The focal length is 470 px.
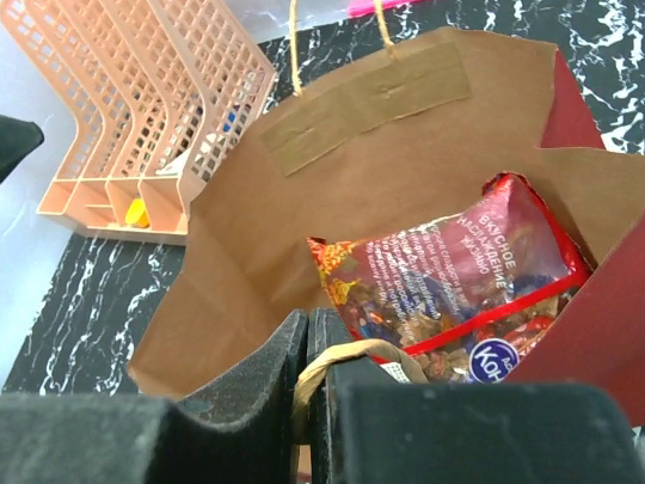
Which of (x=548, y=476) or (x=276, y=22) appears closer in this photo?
(x=548, y=476)

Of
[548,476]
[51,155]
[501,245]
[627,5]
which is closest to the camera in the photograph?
[548,476]

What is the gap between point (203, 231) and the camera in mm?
311

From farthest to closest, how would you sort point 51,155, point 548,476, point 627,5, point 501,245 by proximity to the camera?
point 51,155, point 627,5, point 501,245, point 548,476

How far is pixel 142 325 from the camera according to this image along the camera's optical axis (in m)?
0.670

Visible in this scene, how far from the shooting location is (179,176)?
630 millimetres

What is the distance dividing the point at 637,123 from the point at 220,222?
40.9 centimetres

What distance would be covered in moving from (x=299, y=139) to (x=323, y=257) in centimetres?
8.9

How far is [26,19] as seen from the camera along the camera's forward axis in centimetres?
75.8

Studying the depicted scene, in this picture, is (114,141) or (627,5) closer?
(627,5)

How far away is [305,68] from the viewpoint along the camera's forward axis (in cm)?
74.9

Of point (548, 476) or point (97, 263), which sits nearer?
point (548, 476)

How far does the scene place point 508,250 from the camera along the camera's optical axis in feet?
1.023

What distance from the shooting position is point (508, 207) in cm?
31.0

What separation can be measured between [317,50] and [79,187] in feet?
1.421

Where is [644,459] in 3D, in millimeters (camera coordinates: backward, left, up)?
(-332, -240, -162)

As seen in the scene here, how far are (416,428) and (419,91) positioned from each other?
316 millimetres

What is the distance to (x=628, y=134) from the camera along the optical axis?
44.8cm

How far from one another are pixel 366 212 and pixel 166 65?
0.478 meters

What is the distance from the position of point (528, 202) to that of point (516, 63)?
3.45 inches

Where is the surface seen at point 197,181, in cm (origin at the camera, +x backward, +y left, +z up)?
(-65.5, 17.1, 8.3)

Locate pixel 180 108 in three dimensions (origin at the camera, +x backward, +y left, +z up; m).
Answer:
(-0.727, 0.214, 0.202)

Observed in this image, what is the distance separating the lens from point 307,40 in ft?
2.565
